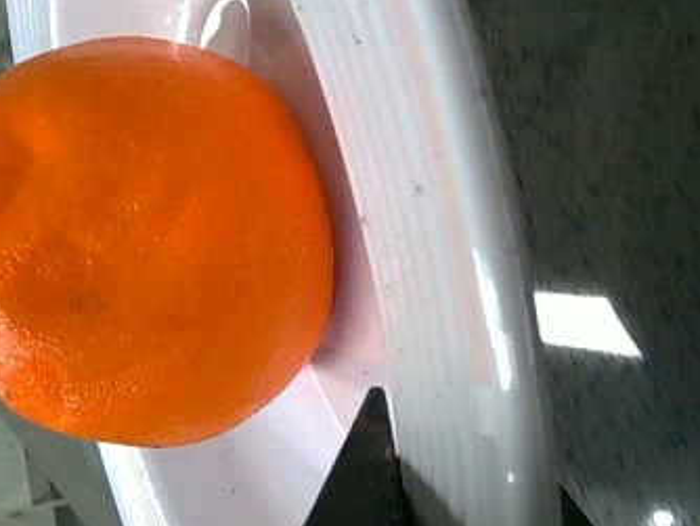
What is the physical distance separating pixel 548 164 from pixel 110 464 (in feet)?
0.480

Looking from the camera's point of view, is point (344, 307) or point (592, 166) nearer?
point (344, 307)

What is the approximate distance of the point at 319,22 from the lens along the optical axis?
0.243 feet

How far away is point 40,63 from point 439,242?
0.089 meters

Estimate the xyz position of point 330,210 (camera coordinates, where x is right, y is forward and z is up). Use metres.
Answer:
(-0.003, 0.142, 0.009)

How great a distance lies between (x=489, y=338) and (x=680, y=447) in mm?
156

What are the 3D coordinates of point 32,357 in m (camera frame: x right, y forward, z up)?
(-0.046, 0.120, -0.014)

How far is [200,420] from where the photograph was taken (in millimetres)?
135

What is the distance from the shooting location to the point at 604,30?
195 millimetres

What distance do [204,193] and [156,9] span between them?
3.09 inches

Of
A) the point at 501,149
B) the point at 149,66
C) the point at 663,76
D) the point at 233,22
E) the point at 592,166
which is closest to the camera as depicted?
the point at 501,149

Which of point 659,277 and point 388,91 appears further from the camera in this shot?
point 659,277

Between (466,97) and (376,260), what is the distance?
0.022 meters

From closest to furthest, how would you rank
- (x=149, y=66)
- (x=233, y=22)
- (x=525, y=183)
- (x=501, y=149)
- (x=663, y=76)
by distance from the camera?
(x=501, y=149)
(x=149, y=66)
(x=233, y=22)
(x=663, y=76)
(x=525, y=183)

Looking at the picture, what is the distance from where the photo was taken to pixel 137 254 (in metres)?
0.120

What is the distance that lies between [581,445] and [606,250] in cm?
5.6

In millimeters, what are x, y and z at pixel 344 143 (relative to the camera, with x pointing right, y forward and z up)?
(-1, 77, 11)

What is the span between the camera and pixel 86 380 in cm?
12.2

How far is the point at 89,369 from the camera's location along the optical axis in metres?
0.121

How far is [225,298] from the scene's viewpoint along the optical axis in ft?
0.413

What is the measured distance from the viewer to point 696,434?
0.195 meters

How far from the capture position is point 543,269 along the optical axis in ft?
0.756

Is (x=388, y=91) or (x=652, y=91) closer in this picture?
(x=388, y=91)
